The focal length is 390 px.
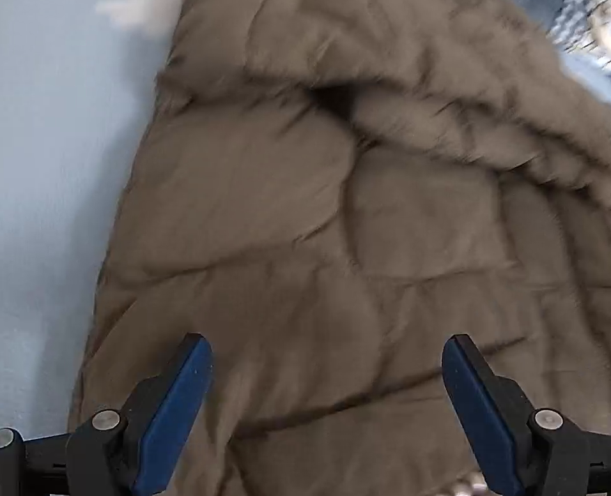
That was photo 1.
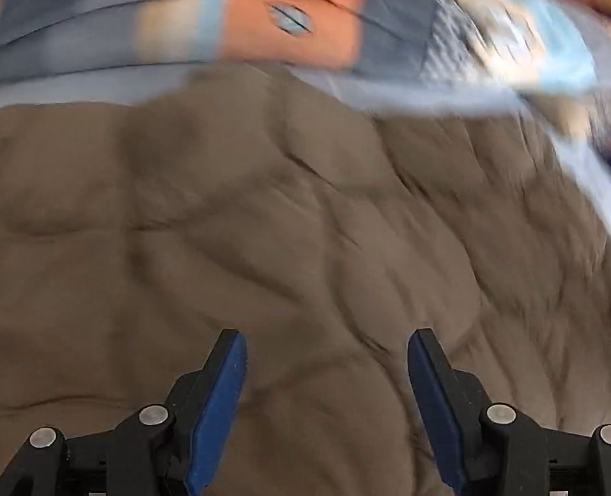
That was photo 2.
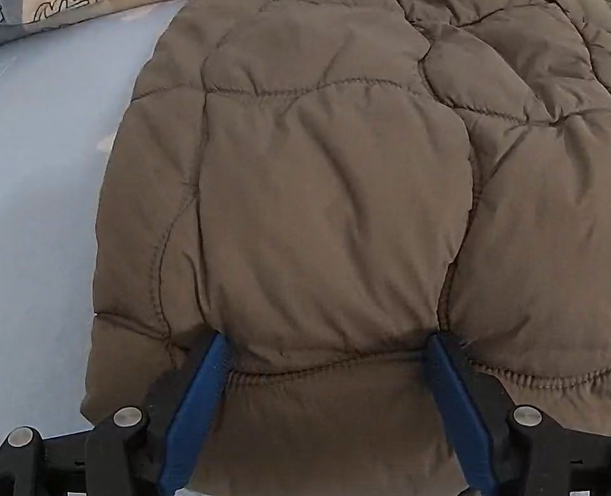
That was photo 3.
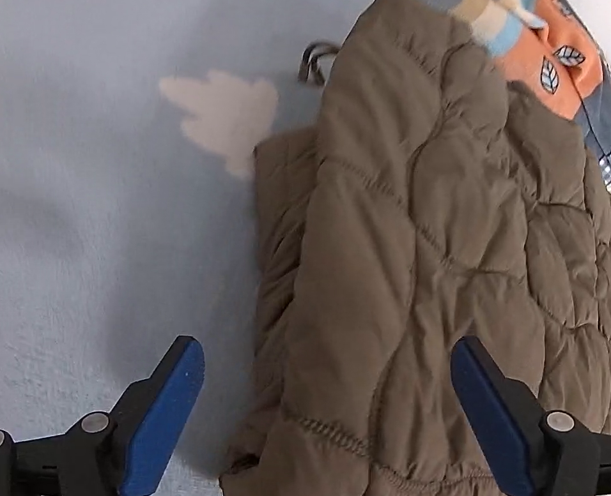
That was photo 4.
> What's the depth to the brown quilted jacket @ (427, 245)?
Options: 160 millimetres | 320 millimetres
160 millimetres
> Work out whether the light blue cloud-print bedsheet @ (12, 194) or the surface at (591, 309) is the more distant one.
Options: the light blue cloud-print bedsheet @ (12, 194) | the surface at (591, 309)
the surface at (591, 309)
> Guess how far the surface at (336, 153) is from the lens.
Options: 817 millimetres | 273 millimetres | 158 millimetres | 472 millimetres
158 millimetres
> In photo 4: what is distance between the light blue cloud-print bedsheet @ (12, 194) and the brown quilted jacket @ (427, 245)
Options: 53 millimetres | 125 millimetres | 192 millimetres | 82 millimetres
192 millimetres
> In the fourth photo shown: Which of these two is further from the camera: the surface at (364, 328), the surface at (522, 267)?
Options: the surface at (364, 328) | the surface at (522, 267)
the surface at (522, 267)
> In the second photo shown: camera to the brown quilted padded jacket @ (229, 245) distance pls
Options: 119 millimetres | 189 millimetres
189 millimetres
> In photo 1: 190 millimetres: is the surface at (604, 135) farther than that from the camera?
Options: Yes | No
Yes
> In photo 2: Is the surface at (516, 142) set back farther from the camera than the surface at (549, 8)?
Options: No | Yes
No
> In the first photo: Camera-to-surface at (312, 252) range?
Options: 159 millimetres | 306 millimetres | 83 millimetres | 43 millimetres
159 millimetres
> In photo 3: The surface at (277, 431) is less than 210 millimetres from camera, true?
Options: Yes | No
Yes
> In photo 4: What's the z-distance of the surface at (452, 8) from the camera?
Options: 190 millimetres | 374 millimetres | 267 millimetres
374 millimetres
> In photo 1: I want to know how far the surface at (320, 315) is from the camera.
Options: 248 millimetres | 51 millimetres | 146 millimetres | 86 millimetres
146 millimetres
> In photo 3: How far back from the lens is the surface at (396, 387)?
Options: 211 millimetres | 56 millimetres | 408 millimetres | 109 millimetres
109 millimetres
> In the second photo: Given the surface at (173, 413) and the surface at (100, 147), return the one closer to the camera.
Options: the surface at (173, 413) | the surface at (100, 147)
the surface at (173, 413)
